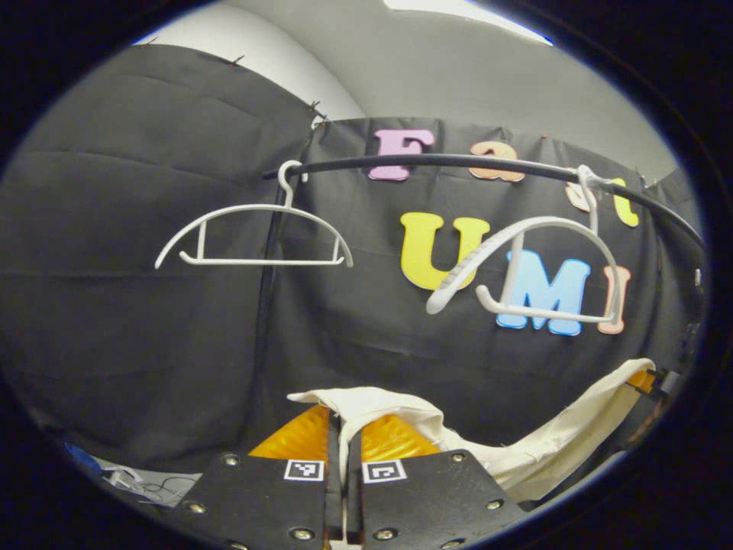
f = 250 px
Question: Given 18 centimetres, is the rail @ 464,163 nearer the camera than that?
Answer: no

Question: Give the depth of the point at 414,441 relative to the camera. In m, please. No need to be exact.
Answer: I'd say 0.09 metres.

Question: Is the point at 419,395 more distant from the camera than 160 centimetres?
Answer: no

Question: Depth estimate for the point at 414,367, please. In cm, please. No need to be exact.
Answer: About 80 centimetres.

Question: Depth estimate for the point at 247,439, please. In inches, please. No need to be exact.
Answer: Depth: 32 inches.

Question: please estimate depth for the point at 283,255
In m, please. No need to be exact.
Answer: I'd estimate 1.02 metres.

